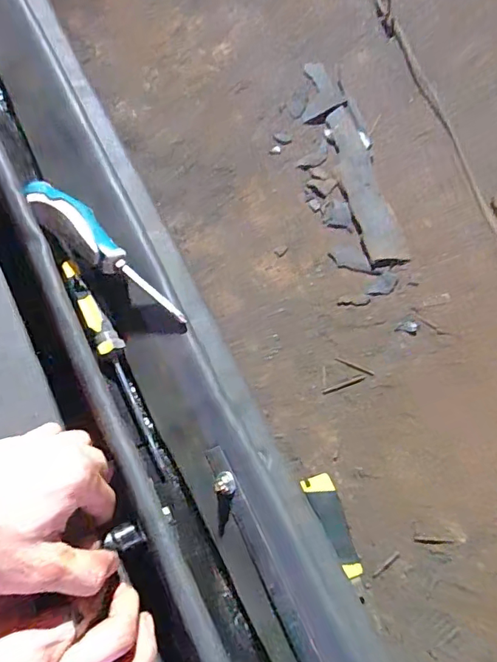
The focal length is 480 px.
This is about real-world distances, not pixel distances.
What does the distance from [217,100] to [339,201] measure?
0.272 m

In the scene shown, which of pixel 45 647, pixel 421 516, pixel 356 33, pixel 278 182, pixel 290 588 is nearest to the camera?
pixel 45 647

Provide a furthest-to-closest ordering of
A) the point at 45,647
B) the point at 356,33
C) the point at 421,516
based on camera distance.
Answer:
1. the point at 356,33
2. the point at 421,516
3. the point at 45,647

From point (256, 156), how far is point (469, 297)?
392 millimetres

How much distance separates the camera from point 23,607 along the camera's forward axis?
257 mm

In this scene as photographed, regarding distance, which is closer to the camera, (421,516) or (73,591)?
(73,591)

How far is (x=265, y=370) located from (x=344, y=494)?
19.1 centimetres

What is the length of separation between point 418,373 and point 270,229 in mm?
301

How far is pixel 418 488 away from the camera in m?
0.635

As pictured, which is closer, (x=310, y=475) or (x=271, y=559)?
(x=271, y=559)

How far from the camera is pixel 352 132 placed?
777 mm

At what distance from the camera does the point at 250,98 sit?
31.64 inches

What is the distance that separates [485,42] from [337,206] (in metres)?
0.477

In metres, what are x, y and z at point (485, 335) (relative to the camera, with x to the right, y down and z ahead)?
(0.340, 0.007, 0.695)

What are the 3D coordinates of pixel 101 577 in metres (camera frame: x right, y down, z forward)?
(-0.081, 0.135, 0.266)

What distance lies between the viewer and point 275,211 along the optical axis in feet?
2.421

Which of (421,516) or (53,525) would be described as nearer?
(53,525)

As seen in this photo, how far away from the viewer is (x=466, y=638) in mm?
583

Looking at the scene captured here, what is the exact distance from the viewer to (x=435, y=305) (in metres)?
0.706

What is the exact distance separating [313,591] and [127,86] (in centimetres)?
78.1

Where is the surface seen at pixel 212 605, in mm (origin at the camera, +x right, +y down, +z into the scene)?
(-26, 198, 349)

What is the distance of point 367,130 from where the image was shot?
77.9 cm

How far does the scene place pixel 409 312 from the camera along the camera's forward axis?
0.700 m
